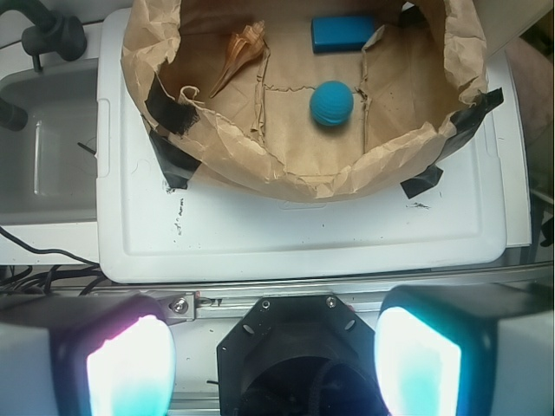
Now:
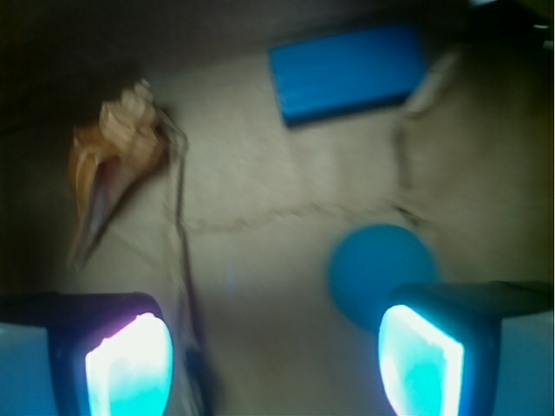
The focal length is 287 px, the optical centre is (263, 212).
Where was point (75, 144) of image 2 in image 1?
[236, 35]
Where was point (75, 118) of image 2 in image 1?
[222, 34]
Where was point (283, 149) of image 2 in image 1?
[311, 61]
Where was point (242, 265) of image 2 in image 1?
[287, 106]
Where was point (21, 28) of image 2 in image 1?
out of view
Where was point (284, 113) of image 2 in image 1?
[315, 44]
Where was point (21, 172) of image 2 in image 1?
[190, 52]
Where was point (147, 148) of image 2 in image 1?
[260, 45]
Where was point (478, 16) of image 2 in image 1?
[403, 17]
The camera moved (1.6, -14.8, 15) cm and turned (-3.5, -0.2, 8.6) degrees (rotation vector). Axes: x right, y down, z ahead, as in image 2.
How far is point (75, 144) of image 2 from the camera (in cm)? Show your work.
In image 1: (236, 35)
Lens distortion: too large to triangulate
Depth ≈ 9.9 cm
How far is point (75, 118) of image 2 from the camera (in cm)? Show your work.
In image 1: (222, 34)
Lens distortion: too large to triangulate
Depth ≈ 12.5 cm
